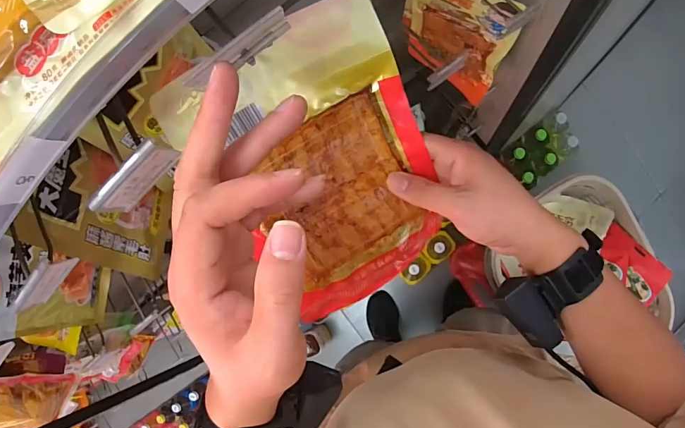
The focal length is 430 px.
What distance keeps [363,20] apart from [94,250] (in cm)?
37.2

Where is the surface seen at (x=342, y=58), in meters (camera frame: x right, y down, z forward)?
(0.001, -0.115, 0.307)

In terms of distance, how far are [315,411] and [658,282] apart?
730 mm

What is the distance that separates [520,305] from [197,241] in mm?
259

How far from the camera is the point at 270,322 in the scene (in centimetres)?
19.4

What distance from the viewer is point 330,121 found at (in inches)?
13.02

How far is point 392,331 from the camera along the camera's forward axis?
137.2cm

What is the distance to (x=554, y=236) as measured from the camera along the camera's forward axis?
1.065 ft

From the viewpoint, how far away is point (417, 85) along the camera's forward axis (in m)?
1.146

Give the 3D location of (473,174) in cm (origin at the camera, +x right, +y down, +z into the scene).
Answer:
(10.7, -3.3, 34.0)

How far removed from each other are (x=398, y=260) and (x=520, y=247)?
0.386ft

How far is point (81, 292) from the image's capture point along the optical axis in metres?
0.494

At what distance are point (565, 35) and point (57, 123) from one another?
1.958 feet

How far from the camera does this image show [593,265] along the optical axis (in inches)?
12.49

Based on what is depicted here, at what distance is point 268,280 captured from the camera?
197mm

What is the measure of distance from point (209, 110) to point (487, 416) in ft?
0.883

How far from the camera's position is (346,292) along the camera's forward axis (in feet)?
1.307

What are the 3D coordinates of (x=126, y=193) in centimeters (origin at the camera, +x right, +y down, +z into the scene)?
(-14.0, -1.5, 25.5)
